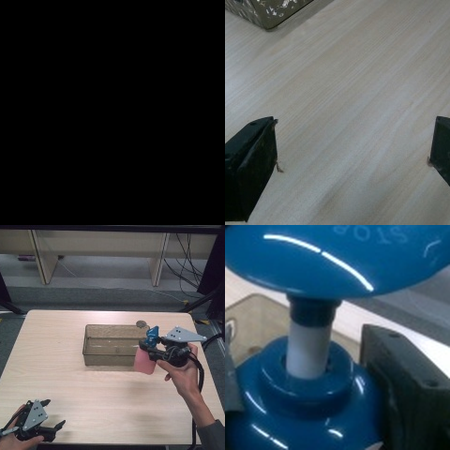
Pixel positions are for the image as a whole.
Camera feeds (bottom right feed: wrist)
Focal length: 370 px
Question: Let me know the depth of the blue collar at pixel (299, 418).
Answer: The blue collar at pixel (299, 418) sits 0.075 meters from the camera.

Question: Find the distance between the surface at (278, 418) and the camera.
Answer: The estimated depth of the surface at (278, 418) from the camera is 0.075 meters.

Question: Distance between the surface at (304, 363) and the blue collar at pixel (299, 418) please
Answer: In the real scene, the surface at (304, 363) and the blue collar at pixel (299, 418) are separated by 0.011 meters, point to point.

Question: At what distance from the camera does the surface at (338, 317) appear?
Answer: Along the camera's viewing axis, the surface at (338, 317) is 0.521 meters out.

